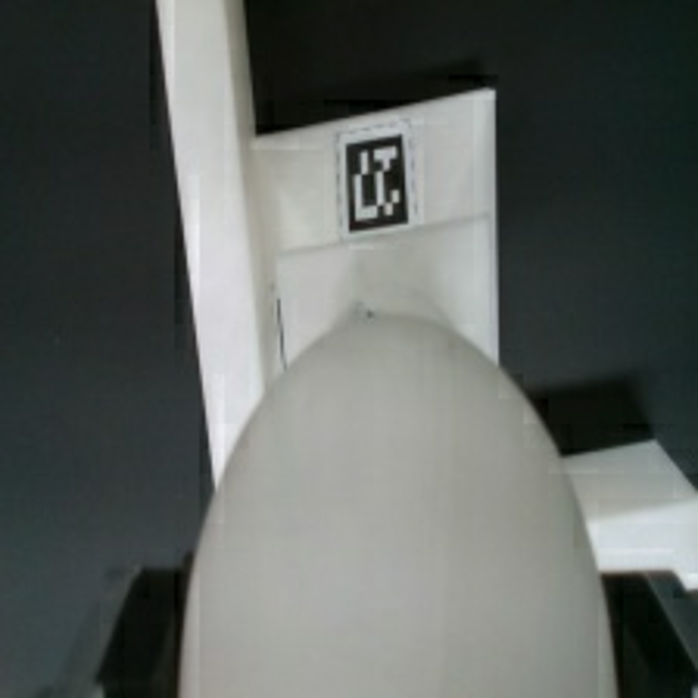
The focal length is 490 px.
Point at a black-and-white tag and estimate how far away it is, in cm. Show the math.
Position in the image: (375, 166)
Endpoints: (340, 181), (412, 176)
Size in the image = sqrt((412 - 340)**2 + (181 - 176)**2) = 72 px
Real size ~ 2.5 cm
Distance = focal length * real size / size in the image = 490 * 2.5 / 72 = 17.0 cm
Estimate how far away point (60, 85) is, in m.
0.18
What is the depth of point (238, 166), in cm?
15.6
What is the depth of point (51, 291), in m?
0.19
